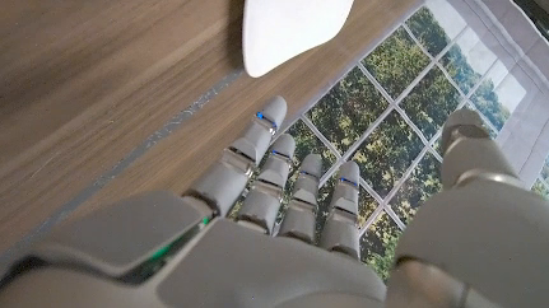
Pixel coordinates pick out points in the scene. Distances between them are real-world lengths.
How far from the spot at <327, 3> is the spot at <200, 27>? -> 19.3 cm
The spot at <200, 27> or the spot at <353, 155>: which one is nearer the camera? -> the spot at <200, 27>
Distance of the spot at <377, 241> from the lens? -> 58.3 cm
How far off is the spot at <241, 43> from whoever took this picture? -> 33.6 cm
